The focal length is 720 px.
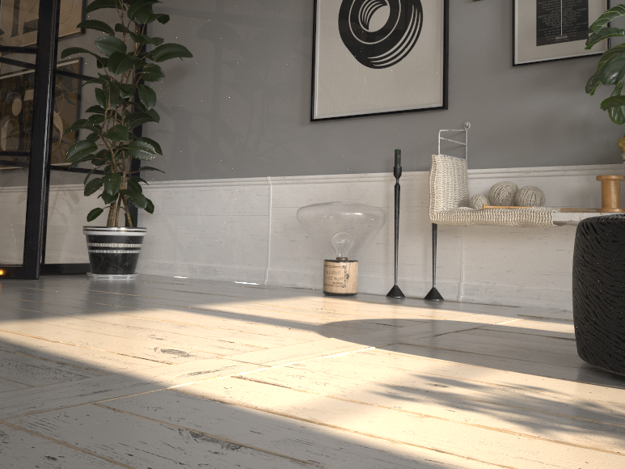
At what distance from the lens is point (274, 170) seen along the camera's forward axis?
13.2 ft

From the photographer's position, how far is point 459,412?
119 cm

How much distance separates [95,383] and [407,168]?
7.83ft

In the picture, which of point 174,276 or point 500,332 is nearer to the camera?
point 500,332

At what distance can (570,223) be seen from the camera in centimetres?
299

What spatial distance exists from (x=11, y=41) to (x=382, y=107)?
1.99 m

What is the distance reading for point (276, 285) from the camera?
393cm

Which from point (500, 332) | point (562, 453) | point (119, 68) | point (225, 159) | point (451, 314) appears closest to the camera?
point (562, 453)

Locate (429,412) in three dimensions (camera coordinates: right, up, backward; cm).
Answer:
(19, -29, -119)

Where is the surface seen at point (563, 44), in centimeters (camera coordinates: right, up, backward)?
(107, 81, -298)

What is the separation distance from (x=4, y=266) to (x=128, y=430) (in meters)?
2.99

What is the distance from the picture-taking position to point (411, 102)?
135 inches

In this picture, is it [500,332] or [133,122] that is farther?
[133,122]

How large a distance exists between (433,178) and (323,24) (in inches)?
48.2

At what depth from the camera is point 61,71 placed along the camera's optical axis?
4.27 m

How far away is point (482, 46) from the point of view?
3.23 metres

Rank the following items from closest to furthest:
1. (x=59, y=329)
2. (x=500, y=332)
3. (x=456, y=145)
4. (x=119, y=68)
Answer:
(x=59, y=329), (x=500, y=332), (x=456, y=145), (x=119, y=68)

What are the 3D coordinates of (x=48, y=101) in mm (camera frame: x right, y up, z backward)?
(-1393, 700, -3726)

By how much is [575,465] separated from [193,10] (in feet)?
13.4

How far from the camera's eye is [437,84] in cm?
335

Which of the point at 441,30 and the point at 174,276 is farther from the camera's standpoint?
the point at 174,276

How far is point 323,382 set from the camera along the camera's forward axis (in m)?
1.41

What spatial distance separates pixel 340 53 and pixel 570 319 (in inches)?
72.4
